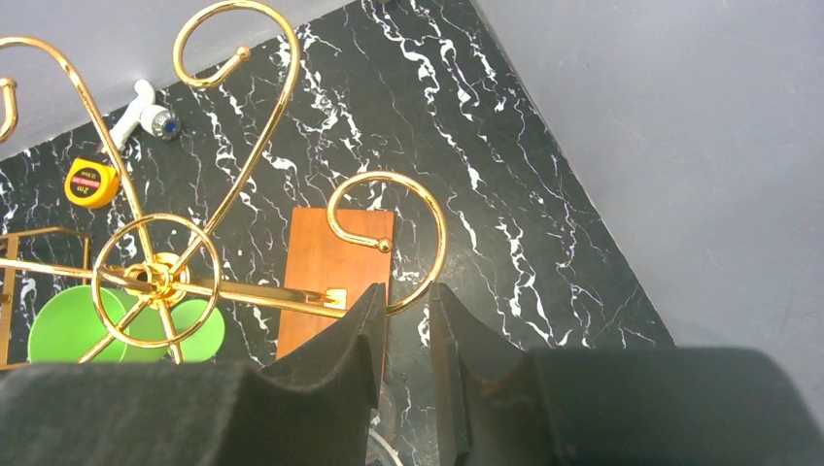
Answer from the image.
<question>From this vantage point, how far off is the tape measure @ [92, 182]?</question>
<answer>Looks like 20.3 inches.</answer>
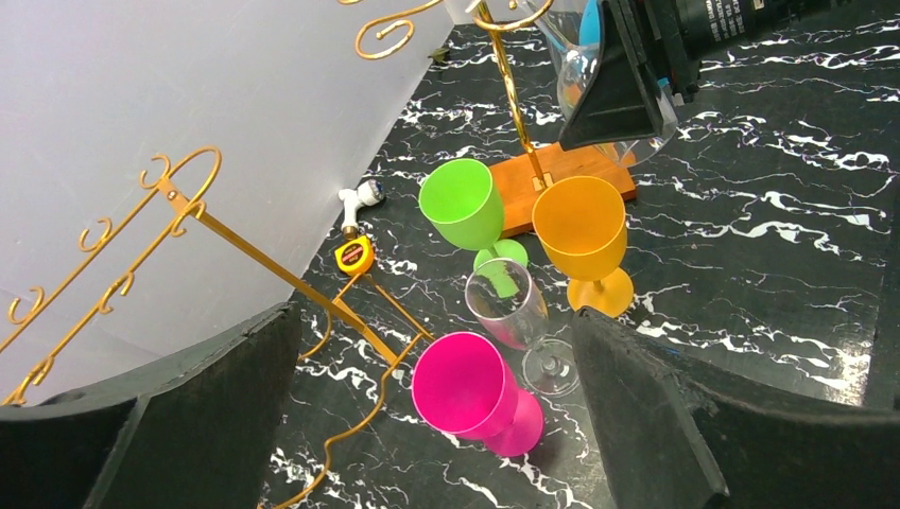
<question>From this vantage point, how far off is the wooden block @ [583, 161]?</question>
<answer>Looks like 24.3 inches.</answer>
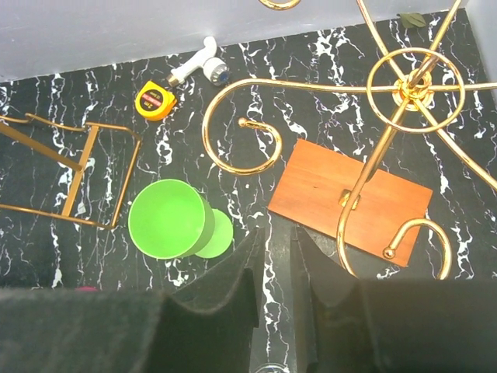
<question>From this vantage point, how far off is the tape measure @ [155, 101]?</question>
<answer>Looks like 21.5 inches.</answer>
